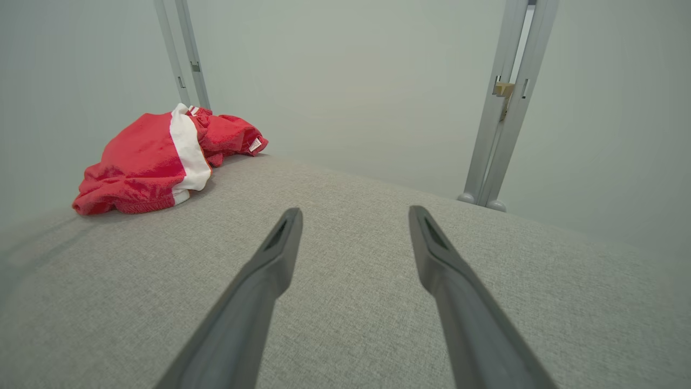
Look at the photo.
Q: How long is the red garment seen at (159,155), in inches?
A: roughly 11.1 inches
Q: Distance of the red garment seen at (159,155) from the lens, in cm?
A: roughly 35.1 centimetres
